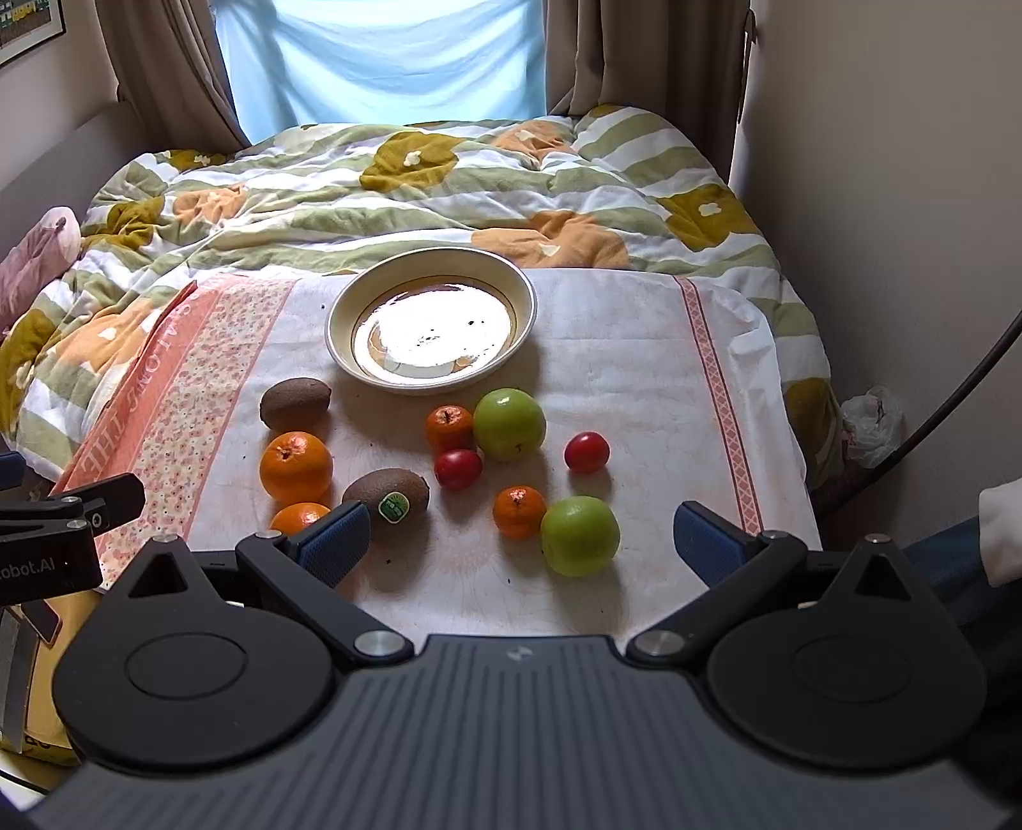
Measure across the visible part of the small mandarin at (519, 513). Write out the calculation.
Physical span ≈ 3.8 cm
Endpoints: (519, 485), (519, 540)
Span in pixels = 540 − 485 = 55 px
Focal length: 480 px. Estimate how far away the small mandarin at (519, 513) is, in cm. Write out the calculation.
Distance from the camera = focal length × physical span ÷ span in pixels = 480 × 3.8 ÷ 55 = 33.2 cm
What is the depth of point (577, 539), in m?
0.282
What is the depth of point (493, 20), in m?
1.189
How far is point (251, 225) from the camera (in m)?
0.922
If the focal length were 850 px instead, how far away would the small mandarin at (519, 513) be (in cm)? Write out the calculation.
Distance from the camera = focal length × physical span ÷ span in pixels = 850 × 3.8 ÷ 55 = 58.7 cm
